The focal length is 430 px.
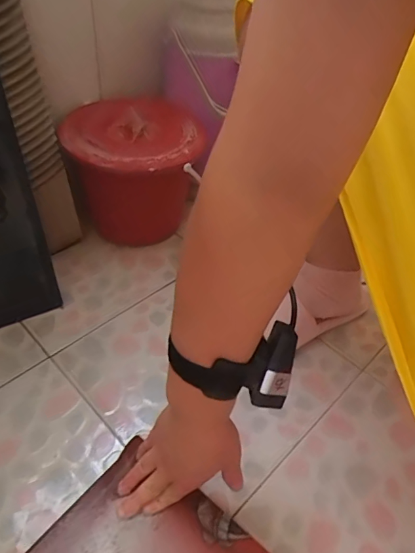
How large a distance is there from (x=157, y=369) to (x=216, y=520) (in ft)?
0.684

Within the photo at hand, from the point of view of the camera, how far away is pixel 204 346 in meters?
0.312

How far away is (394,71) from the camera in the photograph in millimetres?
228

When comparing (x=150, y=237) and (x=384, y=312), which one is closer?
(x=384, y=312)

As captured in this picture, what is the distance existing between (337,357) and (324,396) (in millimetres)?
70

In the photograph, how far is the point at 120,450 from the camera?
486 mm

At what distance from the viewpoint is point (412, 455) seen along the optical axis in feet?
1.657

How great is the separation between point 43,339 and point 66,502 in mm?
221

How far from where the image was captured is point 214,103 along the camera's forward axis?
2.266 ft

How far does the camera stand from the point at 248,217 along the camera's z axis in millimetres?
260

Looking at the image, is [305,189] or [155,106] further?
[155,106]

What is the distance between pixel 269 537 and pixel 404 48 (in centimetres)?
44.9

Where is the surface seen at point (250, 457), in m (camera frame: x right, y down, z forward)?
(0.051, 0.212, 0.501)

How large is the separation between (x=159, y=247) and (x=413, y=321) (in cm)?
51.8

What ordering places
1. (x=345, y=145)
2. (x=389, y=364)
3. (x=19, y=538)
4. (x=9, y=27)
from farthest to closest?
(x=389, y=364), (x=9, y=27), (x=19, y=538), (x=345, y=145)

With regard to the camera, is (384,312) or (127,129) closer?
(384,312)

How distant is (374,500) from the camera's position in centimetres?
47.2

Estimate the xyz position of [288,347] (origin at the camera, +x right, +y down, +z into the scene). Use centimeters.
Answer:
(6.7, 5.9, 35.4)

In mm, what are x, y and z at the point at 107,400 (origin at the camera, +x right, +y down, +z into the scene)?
(-126, 157, 541)

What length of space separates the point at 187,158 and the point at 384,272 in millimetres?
409

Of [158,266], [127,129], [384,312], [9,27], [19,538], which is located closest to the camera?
[384,312]

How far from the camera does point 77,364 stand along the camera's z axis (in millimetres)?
577

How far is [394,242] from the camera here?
301mm
